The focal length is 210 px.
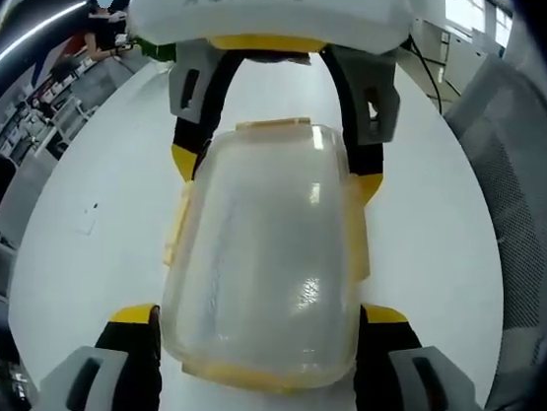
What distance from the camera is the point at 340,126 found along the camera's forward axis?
0.25 m

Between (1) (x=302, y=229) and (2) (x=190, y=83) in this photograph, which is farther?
(1) (x=302, y=229)

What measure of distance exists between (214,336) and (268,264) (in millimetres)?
69

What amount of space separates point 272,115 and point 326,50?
22.2 cm

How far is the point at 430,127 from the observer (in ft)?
0.76

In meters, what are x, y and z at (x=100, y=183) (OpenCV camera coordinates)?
(-0.345, -0.046, 0.309)

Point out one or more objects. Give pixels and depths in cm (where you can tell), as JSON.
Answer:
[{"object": "yellow latch", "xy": [174, 231]}, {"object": "food container", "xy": [262, 258], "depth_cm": 15.5}, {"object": "white table", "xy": [86, 198]}]

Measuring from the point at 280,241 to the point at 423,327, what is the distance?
0.15 meters

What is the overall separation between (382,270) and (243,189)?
0.14m

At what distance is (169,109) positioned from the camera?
15.14 inches

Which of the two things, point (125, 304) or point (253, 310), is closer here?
point (253, 310)

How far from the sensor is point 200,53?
8.1 centimetres

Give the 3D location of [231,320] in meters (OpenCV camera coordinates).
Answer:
(-0.030, 0.083, 0.133)

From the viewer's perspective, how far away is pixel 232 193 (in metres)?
0.18

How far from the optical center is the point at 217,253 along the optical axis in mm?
161

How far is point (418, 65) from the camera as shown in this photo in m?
1.88

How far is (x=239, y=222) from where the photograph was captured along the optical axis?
172 mm

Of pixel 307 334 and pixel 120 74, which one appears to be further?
pixel 120 74
